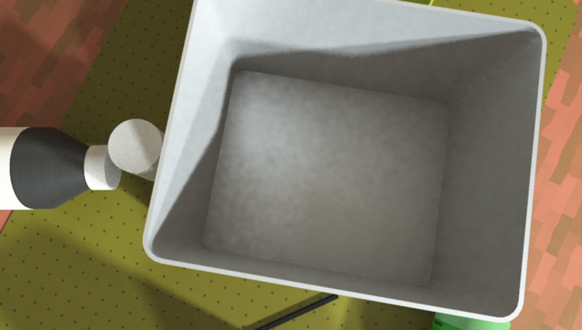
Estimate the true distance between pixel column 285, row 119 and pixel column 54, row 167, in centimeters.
15.8
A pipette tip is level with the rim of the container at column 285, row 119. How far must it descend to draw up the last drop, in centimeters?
12.7
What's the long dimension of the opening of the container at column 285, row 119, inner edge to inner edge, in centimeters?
16.3
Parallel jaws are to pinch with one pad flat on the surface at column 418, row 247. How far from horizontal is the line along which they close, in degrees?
90
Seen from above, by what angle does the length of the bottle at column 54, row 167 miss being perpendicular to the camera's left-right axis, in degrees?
90
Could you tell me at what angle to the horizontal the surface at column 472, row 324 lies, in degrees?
19
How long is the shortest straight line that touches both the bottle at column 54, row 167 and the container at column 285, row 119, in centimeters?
5.9
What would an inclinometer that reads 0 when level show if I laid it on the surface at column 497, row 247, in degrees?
90
